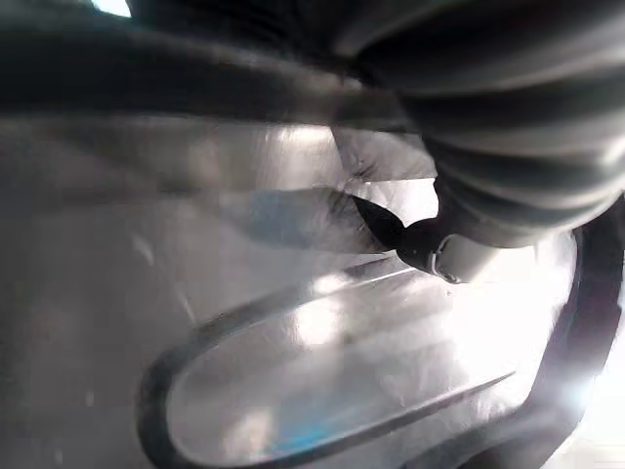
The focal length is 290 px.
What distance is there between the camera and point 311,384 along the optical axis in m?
0.108

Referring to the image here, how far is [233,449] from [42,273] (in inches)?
3.47

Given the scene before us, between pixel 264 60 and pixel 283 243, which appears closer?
pixel 264 60

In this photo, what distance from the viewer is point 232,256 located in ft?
0.345

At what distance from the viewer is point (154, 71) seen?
2.88 inches

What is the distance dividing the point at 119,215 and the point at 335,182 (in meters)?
0.064

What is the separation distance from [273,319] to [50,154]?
0.236 ft

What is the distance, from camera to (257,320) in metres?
0.097

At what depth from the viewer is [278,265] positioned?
100 mm

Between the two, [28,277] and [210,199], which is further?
[210,199]

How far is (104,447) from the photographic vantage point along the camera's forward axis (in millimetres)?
91

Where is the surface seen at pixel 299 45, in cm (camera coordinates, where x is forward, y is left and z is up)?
(6.0, 0.4, 4.0)

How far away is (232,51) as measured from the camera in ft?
0.205

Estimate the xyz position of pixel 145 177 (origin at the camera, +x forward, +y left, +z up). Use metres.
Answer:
(0.083, 0.049, 0.018)

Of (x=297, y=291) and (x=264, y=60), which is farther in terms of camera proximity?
(x=297, y=291)

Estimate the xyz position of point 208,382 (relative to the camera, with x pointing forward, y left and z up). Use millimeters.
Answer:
(93, 35, -44)

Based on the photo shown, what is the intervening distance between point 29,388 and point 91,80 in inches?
3.06

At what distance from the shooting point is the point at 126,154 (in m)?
0.076

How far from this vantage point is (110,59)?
0.068m
